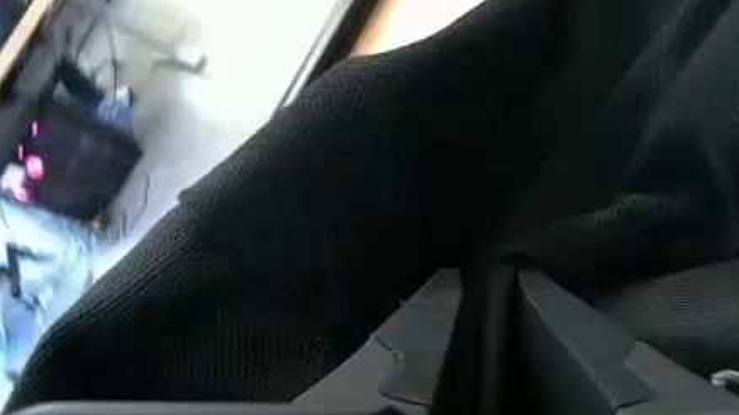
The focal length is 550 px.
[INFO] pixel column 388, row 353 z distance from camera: 3 inches.
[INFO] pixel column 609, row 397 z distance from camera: 2 inches.
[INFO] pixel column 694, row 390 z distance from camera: 2 inches.
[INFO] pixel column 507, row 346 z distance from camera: 4 inches.
